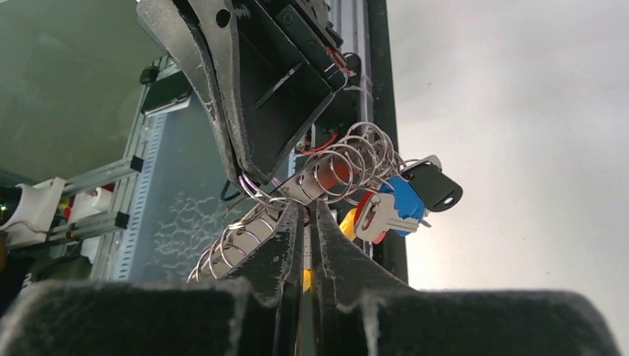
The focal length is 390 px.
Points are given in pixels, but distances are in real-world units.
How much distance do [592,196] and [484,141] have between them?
0.119 meters

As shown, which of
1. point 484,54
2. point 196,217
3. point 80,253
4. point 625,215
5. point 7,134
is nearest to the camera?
point 625,215

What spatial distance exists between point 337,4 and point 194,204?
0.429m

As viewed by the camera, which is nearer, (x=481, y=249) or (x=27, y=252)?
(x=481, y=249)

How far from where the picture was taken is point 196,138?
745 mm

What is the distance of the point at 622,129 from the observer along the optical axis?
38.1 centimetres

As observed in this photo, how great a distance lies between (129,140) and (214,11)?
0.800 metres

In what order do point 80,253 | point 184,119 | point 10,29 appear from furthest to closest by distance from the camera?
point 10,29 → point 80,253 → point 184,119

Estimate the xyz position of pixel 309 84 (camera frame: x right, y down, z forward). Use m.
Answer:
(-0.003, -0.048, 0.200)

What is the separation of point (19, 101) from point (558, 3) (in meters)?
1.863

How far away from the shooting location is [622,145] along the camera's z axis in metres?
0.377

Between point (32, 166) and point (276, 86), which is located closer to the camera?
point (276, 86)

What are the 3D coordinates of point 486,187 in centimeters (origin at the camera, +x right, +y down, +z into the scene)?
(18.8, 1.0, 43.0)

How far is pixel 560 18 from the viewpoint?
0.457 m

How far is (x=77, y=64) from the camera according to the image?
145.9cm

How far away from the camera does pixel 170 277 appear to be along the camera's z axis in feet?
2.076

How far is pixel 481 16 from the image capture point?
519 millimetres

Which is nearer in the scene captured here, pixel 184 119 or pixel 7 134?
pixel 184 119

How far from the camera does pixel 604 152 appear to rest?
383 millimetres

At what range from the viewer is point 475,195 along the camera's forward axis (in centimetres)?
43.3

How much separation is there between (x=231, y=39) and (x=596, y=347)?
0.167 metres

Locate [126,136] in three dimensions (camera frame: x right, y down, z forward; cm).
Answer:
(-45.2, -10.0, 93.7)

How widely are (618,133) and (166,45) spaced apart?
41.8 cm
